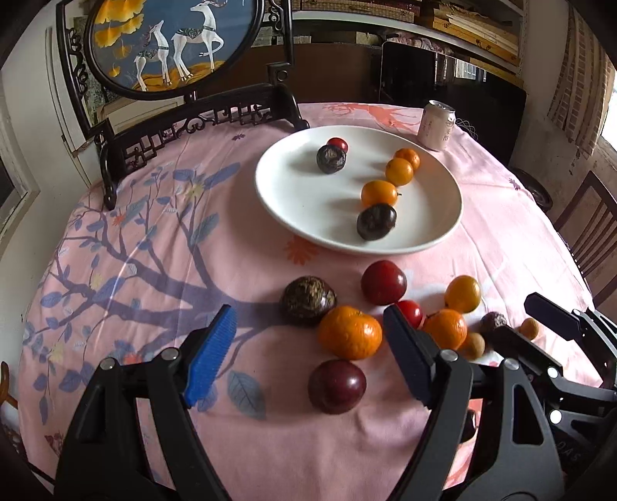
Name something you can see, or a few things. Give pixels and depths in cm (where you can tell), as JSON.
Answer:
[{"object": "wrinkled passion fruit", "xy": [307, 300], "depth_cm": 17.3}, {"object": "mandarin", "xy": [350, 332], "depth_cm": 14.3}, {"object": "white plate", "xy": [293, 193], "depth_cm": 28.0}, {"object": "dark red plum", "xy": [336, 386], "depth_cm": 12.5}, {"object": "pink tablecloth", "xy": [154, 278], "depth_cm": 21.1}, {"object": "cherry tomato", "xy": [410, 313]}]

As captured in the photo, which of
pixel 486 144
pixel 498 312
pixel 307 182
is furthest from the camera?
pixel 486 144

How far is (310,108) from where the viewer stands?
0.498 m

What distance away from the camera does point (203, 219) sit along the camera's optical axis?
0.847 ft

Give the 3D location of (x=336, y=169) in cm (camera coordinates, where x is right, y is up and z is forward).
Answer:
(3.6, 9.8, 29.8)

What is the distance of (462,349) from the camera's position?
0.505 ft

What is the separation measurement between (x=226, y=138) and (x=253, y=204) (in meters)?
0.225

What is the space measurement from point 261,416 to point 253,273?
126 millimetres

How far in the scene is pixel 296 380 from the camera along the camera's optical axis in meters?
0.157

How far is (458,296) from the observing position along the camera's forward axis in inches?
6.84

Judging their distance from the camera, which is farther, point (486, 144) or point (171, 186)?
point (486, 144)

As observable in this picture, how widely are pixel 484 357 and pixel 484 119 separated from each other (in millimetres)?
1909

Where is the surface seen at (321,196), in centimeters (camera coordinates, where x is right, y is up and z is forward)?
(1.5, 5.7, 27.8)

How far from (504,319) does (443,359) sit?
174mm

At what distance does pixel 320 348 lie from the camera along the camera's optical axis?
0.173m

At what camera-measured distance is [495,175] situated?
12.82 inches

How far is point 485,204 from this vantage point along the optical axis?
284 mm

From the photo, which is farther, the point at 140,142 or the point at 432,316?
the point at 140,142
